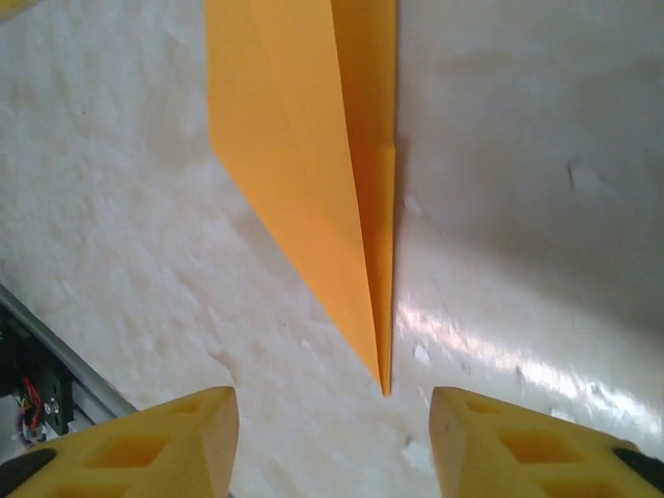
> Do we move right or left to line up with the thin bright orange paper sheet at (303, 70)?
Easy: left.
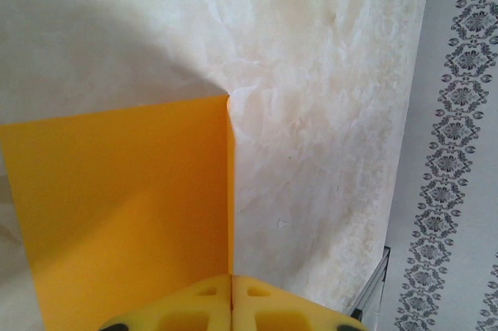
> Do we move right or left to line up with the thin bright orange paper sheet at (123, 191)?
Easy: left.
